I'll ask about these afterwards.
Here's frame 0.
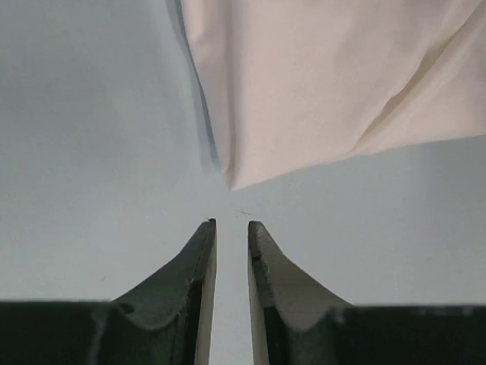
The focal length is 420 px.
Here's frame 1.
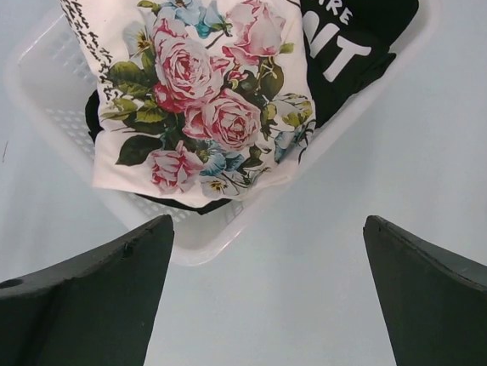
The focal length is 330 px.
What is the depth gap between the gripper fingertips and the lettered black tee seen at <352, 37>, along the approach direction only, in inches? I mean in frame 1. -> 8.7 in.
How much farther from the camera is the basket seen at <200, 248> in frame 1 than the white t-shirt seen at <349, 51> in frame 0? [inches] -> 4.0 in.
